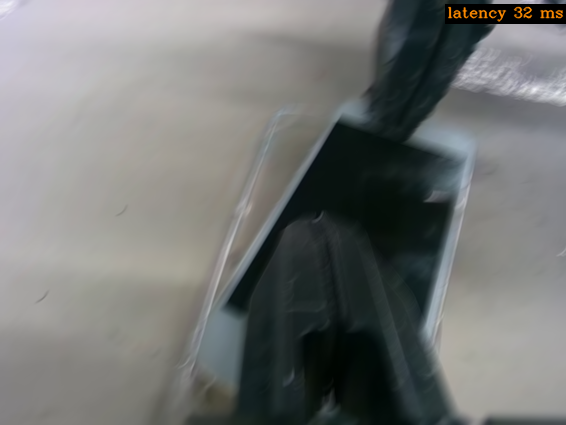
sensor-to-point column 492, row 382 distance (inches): 3.5
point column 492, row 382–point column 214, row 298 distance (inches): 3.0
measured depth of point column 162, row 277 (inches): 4.0
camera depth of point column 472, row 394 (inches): 3.4
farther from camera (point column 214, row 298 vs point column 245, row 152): point column 245, row 152
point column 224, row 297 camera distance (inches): 3.9
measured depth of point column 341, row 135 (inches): 5.4
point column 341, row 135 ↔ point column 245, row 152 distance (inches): 1.5
